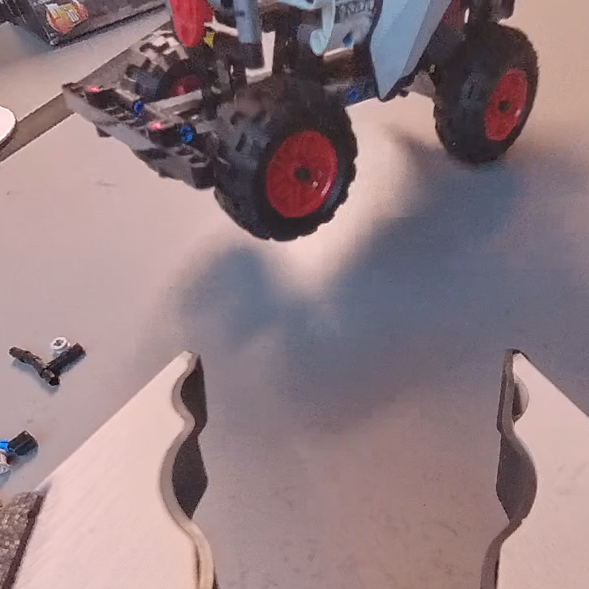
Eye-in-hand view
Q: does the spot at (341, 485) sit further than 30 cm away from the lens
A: no
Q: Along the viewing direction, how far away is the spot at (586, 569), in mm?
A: 66
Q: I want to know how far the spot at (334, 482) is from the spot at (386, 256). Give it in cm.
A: 11.6
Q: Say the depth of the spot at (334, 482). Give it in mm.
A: 192
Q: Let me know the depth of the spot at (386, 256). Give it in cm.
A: 26.6
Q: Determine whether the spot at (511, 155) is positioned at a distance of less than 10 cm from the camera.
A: no
